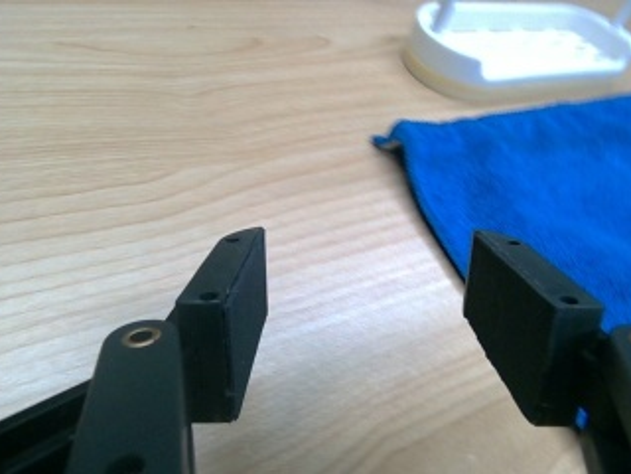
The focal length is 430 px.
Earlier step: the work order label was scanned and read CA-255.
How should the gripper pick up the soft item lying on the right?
Pinch a raised edge or corner.
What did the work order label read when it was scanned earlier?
CA-255
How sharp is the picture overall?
Rather soft, with a blurry background.
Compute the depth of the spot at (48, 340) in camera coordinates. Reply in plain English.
The estimated depth of the spot at (48, 340) from the camera is 12.4 cm.
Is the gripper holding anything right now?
No, the jaws are open with nothing between them.
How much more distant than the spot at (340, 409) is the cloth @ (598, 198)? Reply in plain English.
From the viewpoint, the cloth @ (598, 198) is farther than the spot at (340, 409) by approximately 7.8 cm.
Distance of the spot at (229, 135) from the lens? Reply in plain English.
The spot at (229, 135) has a depth from the camera of 18.8 cm.
